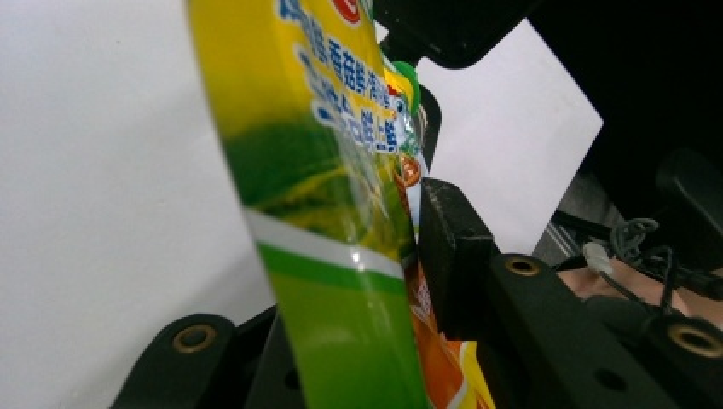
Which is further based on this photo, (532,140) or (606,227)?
(606,227)

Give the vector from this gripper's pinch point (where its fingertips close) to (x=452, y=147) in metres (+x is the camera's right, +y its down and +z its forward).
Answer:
(0.070, -0.052, 0.211)

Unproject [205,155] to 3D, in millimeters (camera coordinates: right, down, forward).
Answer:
(-94, -29, 223)

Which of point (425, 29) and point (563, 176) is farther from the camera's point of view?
point (563, 176)

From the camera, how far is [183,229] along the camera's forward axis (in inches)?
8.10

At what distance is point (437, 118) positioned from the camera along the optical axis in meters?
0.205

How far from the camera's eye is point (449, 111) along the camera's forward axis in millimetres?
332

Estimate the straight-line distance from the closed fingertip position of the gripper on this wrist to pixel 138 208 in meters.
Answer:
0.156

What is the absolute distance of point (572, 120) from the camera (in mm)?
421

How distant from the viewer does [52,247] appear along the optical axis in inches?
6.95

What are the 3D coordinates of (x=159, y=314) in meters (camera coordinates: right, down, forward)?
(-0.104, 0.056, 0.189)

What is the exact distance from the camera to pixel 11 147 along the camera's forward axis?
0.180 m

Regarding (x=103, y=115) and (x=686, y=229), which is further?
(x=686, y=229)

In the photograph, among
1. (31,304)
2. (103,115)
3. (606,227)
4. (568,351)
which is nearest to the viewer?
(568,351)

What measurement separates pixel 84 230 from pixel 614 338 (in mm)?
219

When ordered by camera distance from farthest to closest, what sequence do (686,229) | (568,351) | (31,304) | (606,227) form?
(606,227), (686,229), (31,304), (568,351)

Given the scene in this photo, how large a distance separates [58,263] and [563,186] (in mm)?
413

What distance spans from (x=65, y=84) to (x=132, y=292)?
0.119 metres

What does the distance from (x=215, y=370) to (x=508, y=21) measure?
0.629 feet

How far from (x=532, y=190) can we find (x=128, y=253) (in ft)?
1.096

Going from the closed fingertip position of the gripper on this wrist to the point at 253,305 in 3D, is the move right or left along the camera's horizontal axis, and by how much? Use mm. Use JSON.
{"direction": "left", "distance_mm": 72}

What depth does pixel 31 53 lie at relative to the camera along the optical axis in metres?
0.195

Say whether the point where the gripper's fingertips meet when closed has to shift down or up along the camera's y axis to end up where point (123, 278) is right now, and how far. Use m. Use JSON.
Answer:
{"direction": "down", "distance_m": 0.036}

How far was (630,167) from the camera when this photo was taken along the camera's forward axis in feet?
3.708

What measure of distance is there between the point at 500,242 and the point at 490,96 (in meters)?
0.147

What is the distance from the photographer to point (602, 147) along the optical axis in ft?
3.739

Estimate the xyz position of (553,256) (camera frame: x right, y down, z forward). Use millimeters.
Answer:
(671, 181, 1290)
